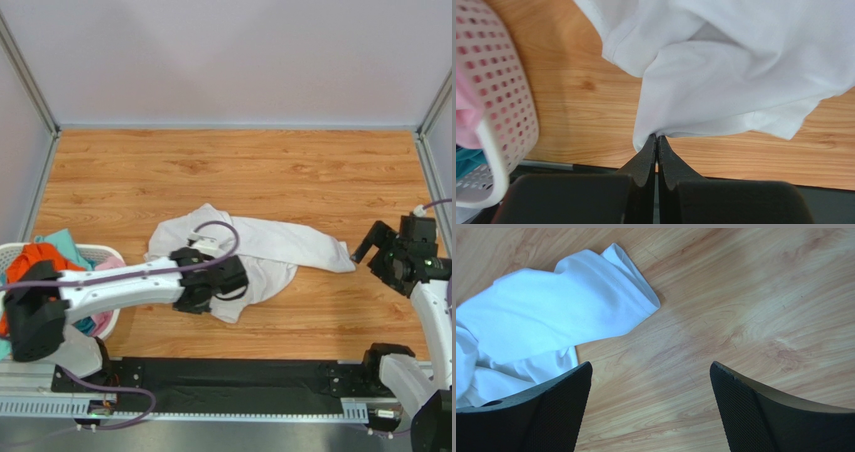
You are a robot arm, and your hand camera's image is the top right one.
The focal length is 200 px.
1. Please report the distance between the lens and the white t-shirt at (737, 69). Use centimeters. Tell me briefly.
It's 18.5 centimetres away.
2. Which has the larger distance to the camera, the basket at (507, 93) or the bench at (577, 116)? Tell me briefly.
The bench sits farther back.
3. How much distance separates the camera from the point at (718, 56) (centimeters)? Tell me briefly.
The point at (718, 56) sits about 18.3 centimetres away.
